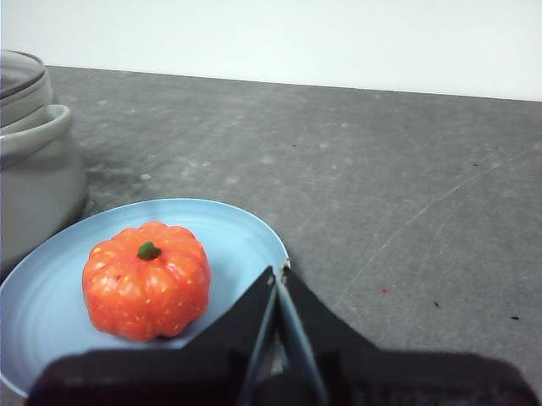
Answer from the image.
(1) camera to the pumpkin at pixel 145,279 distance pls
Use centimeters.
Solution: Roughly 22.8 centimeters
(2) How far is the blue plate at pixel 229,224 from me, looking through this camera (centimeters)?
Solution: Roughly 34.4 centimeters
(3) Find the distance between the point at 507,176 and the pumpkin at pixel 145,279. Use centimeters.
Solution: Roughly 41.0 centimeters
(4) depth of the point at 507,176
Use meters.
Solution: Roughly 0.440 meters
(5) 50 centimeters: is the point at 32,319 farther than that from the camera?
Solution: No
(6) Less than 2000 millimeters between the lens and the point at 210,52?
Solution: Yes
